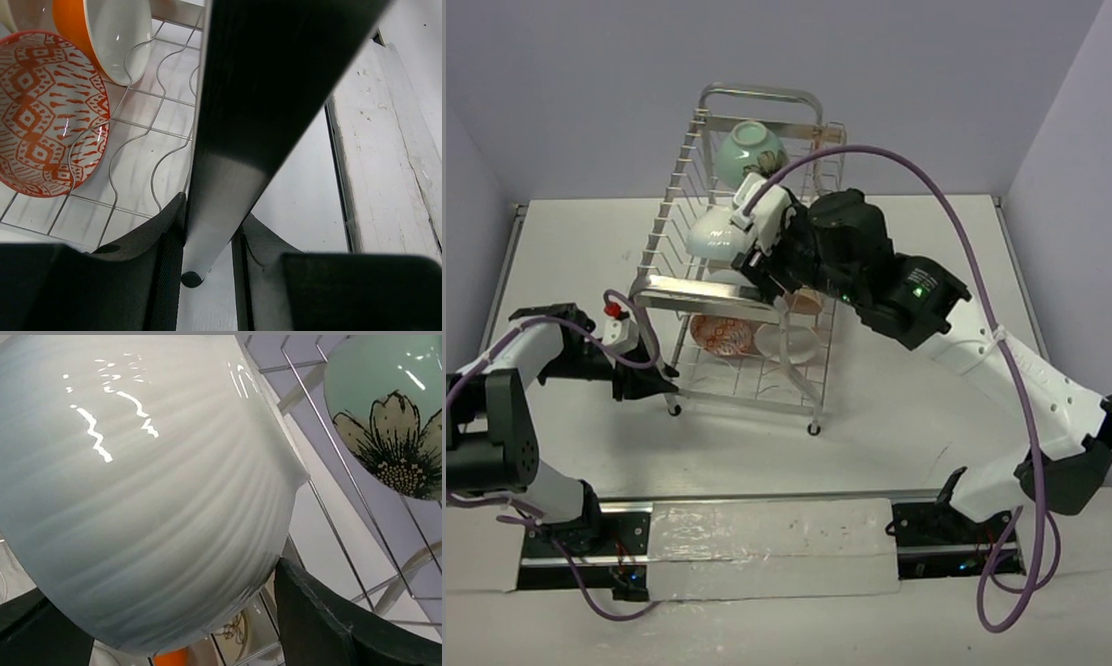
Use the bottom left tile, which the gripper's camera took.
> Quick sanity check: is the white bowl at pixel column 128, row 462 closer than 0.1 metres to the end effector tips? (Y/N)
Y
